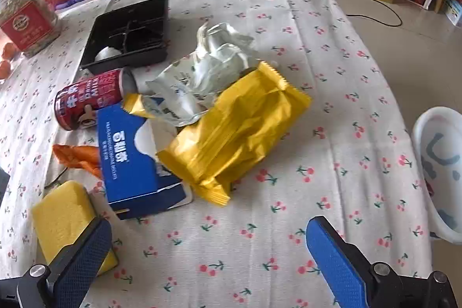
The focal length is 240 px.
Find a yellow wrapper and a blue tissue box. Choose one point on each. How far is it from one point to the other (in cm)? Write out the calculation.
Yellow wrapper: at (215, 150), depth ~ 19.3 cm
Blue tissue box: at (141, 187), depth ~ 18.9 cm
Difference across the image ~ 6.7 cm
Depth difference = 19.3 - 18.9 = 0.4 cm
Distance = sqrt(difference across the image**2 + depth difference**2) = sqrt(6.7**2 + 0.4**2) = 6.7 cm
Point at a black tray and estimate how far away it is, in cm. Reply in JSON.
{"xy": [133, 28], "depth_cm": 28.6}
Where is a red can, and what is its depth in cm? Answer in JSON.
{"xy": [76, 104], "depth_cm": 21.0}
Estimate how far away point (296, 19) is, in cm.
27.9
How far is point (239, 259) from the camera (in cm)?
17.8
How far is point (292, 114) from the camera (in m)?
0.19
